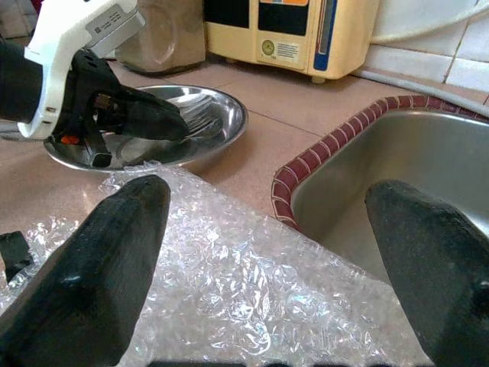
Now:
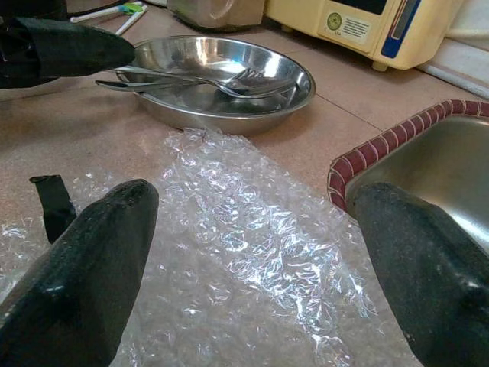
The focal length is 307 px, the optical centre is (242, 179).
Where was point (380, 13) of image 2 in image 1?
[304, 34]
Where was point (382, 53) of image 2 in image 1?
[314, 67]
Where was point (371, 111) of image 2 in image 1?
[312, 120]
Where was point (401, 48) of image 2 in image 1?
[329, 61]
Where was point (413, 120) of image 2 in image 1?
[351, 122]
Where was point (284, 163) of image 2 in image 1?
[232, 182]
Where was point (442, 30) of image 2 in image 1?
[363, 40]
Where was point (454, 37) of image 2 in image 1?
[379, 43]
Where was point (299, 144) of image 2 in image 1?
[245, 162]
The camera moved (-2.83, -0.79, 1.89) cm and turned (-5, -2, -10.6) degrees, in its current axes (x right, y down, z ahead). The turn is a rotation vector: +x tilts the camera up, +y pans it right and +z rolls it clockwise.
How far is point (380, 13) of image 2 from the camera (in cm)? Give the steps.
Match in image 1: (304, 34)
Lens distortion: small
With the camera's turn undone = (304, 34) rotated by (5, 2, 10.6) degrees = (348, 14)
Disparity in x = 348 - 380 = -32 px
Pixels from centre = 348 - 242 = 106 px
Depth = (focal length * move right - pixels from centre * move ahead) / disparity = (307 * (-2.83) - 106 * 1.89) / (-32) = (-868.81 - 200.34) / (-32) = -1069.15 / (-32) = 33.4 cm
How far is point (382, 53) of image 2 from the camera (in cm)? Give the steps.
Match in image 1: (314, 67)
Lens distortion: small
With the camera's turn undone = (314, 67) rotated by (5, 2, 10.6) degrees = (351, 52)
Disparity in x = 351 - 382 = -31 px
Pixels from centre = 351 - 242 = 109 px
Depth = (focal length * move right - pixels from centre * move ahead) / disparity = (307 * (-2.83) - 109 * 1.89) / (-31) = (-868.81 - 206.01) / (-31) = -1074.82 / (-31) = 34.7 cm
